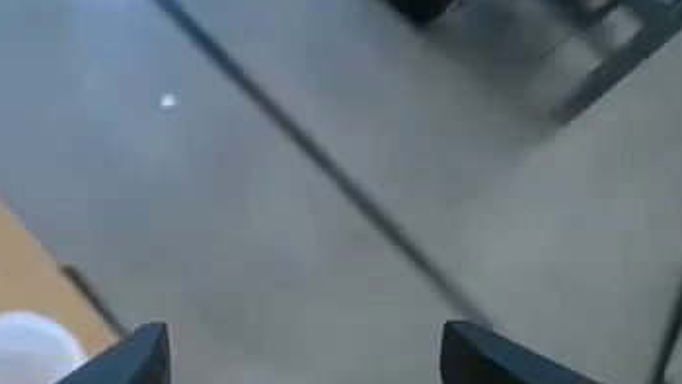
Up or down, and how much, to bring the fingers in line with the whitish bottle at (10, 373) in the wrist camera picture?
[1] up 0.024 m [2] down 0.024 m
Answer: [2] down 0.024 m
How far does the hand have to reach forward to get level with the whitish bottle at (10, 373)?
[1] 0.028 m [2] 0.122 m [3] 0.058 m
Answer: [1] 0.028 m
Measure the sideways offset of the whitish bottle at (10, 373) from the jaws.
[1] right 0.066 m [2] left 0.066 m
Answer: [2] left 0.066 m
